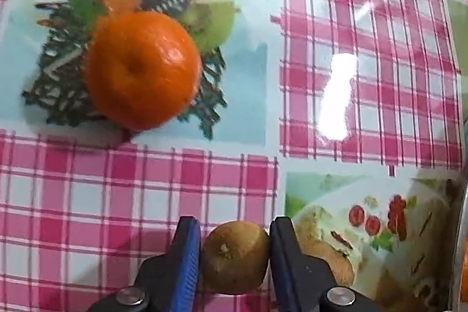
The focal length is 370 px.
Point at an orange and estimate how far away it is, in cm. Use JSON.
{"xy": [142, 65], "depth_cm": 10.6}
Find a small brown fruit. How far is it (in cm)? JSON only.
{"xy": [235, 255], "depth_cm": 11.6}
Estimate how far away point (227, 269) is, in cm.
11.6
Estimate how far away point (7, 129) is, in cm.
11.9
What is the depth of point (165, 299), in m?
0.08
